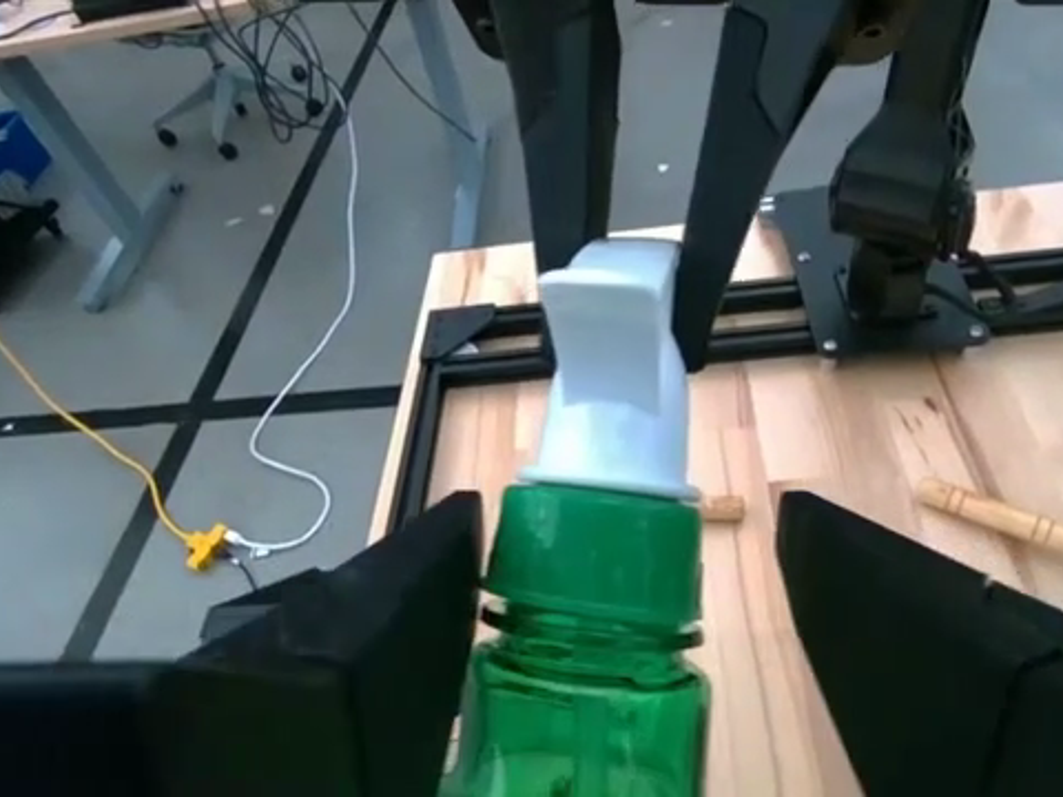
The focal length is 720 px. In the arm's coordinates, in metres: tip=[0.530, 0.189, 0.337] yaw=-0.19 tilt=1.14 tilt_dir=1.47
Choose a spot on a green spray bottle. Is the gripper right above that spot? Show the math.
Green spray bottle: at (587, 694)
Spot straight below the gripper: (636, 529)
Gap right in the image: about -0.008 m
Gap up in the image: about -0.027 m
Image right, in the arm's axes = (cos(yaw), sin(yaw)) = (cos(-0.19), sin(-0.19)) = (0.982, -0.189)
Image up, in the arm's axes = (-sin(yaw), cos(yaw)) = (0.189, 0.982)
Move = gap right * image right + gap up * image up = -0.008 * (0.982, -0.189) + (-0.027) * (0.189, 0.982) = (-0.013, -0.025) m
New position = tip + move = (0.530, 0.189) + (-0.013, -0.025) = (0.517, 0.164) m
Length of the move = sqrt((-0.013)^2 + (-0.025)^2) = 0.028 m
Lined up (within 0.02 m)? 0.028 >= 0.02, so no
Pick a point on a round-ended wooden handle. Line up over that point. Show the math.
Round-ended wooden handle: at (951, 499)
Spot straight below the gripper: (636, 529)
Gap right in the image: about 0.177 m
Gap up in the image: about 0.218 m
Image right, in the arm's axes = (cos(yaw), sin(yaw)) = (cos(-0.19), sin(-0.19)) = (0.982, -0.189)
Image up, in the arm's axes = (-sin(yaw), cos(yaw)) = (0.189, 0.982)
Move = gap right * image right + gap up * image up = 0.177 * (0.982, -0.189) + 0.218 * (0.189, 0.982) = (0.215, 0.181) m
New position = tip + move = (0.530, 0.189) + (0.215, 0.181) = (0.745, 0.370) m
Length of the move = sqrt(0.215^2 + 0.181^2) = 0.281 m
Lined up already (within 0.02 m)? 0.281 >= 0.02, so no
